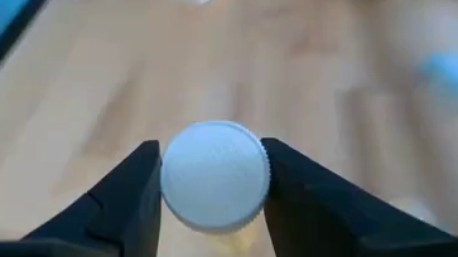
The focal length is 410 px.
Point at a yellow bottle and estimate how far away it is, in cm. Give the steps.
Pixel: (217, 177)
Edge pixels: (186, 226), (252, 132)
Apparent size = √((252 − 186)² + (226 − 132)²) = 115 px
Physical size ≈ 2.7 cm
Depth = focal length × physical size / apparent size = 410 × 2.7 / 115 = 9.6 cm
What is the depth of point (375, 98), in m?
0.38
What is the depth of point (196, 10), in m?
0.45
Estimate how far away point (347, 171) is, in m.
0.32
